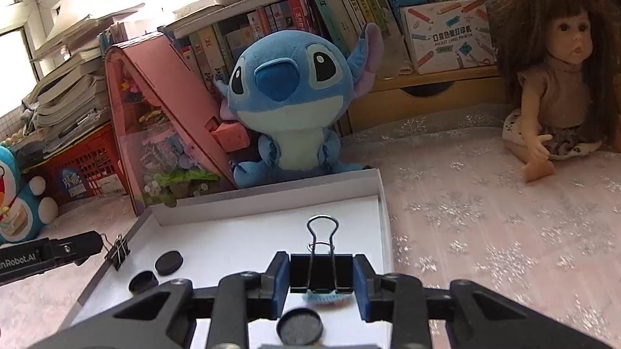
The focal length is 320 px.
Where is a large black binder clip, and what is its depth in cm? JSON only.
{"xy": [321, 273], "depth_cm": 13.4}
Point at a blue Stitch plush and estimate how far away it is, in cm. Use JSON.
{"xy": [290, 99], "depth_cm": 32.1}
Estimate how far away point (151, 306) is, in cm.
7.4
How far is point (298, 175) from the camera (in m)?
0.360
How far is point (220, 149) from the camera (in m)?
0.395
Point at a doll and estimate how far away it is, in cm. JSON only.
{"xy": [569, 77], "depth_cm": 27.2}
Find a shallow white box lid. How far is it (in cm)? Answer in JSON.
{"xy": [264, 195], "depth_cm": 34.9}
